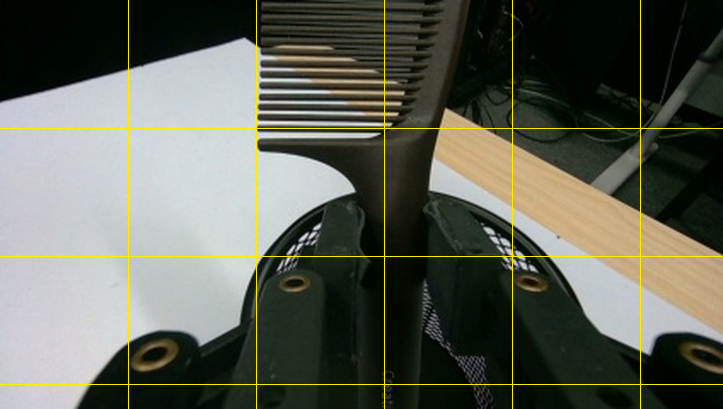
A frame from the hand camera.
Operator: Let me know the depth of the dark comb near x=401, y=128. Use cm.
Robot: 8.2 centimetres
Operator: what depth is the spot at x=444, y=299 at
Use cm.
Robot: 7.7 centimetres
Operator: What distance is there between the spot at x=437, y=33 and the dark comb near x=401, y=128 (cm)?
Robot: 2.2 centimetres
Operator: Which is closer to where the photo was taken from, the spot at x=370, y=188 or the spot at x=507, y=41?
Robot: The spot at x=370, y=188
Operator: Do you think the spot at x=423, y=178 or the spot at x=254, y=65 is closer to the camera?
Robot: The spot at x=423, y=178
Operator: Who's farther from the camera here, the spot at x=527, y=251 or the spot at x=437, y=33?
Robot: The spot at x=527, y=251
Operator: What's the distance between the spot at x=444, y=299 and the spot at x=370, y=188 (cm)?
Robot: 2.9 centimetres
